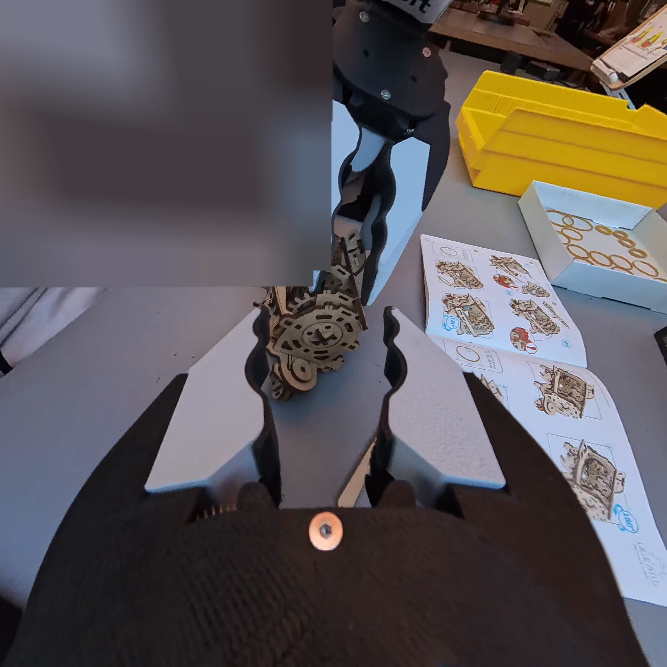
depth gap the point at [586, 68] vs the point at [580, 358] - 39.0 in
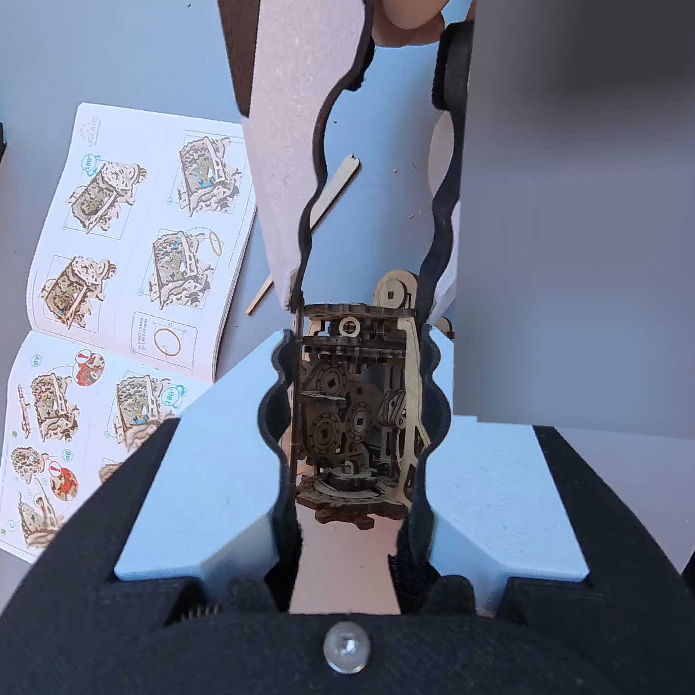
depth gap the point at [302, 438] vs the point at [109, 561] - 3.6 in
